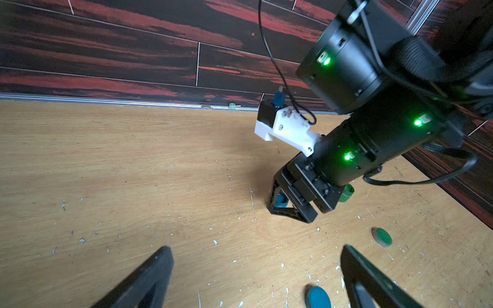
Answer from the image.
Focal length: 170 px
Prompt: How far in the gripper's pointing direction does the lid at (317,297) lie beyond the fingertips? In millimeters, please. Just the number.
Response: 68

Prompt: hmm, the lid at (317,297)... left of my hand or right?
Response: right

